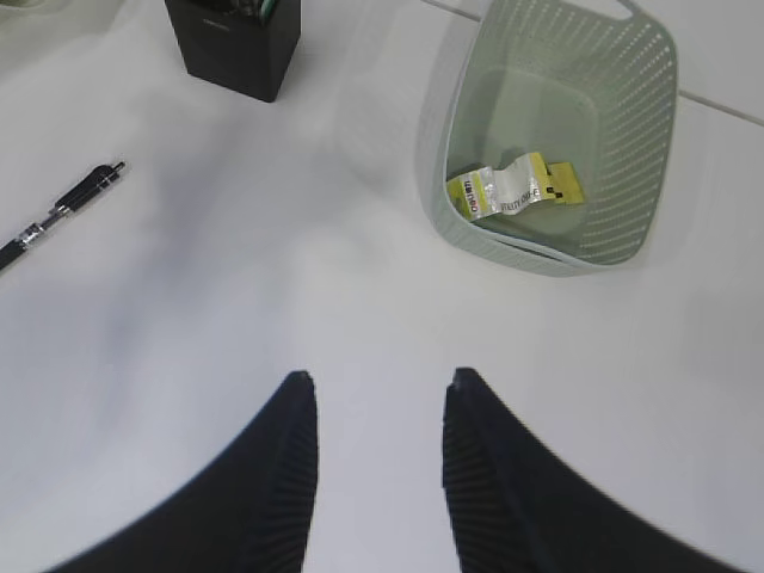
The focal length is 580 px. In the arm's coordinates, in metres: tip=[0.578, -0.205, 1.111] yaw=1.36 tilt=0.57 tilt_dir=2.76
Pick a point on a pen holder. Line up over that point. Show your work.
Pen holder: pixel (233, 42)
Where the gripper would land: (322, 356)
Error right in the picture ≈ -0.064 m
Error up in the picture ≈ 0.219 m
Picture right, in the arm's axes = (cos(yaw), sin(yaw)) = (cos(1.36), sin(1.36)) = (0.209, 0.978)
Picture up, in the arm's axes = (-sin(yaw), cos(yaw)) = (-0.978, 0.209)
Move = error right × picture right + error up × picture up = -0.064 × (0.209, 0.978) + 0.219 × (-0.978, 0.209) = (-0.228, -0.017) m
Target = tip + move = (0.578, -0.205) + (-0.228, -0.017) = (0.350, -0.222) m
Distance to move = √((-0.228)² + (-0.017)²) = 0.229 m
Lined up already (within 0.02 m)? 0.229 ≥ 0.02, so no
